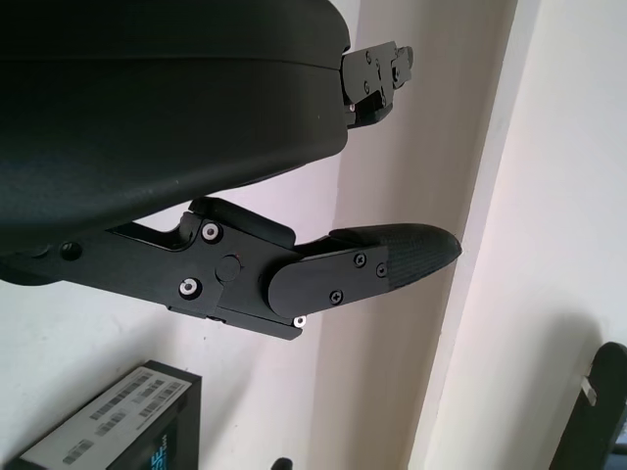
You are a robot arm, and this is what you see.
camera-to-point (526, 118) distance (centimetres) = 58.9
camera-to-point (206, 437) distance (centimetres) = 32.5
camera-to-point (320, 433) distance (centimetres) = 75.1
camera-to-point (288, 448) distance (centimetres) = 60.2
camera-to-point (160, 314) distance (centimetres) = 23.8
